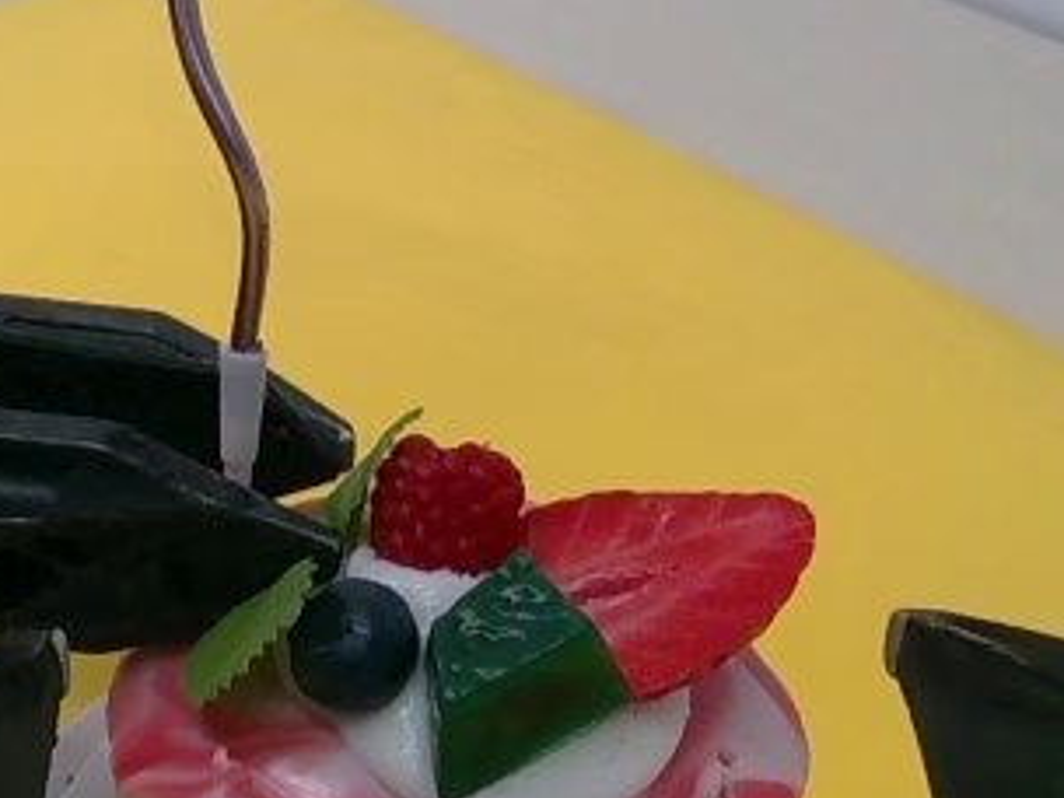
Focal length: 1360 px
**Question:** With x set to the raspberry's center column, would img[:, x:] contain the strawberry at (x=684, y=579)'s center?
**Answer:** yes

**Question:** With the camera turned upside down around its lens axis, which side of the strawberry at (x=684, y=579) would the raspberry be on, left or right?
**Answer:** right

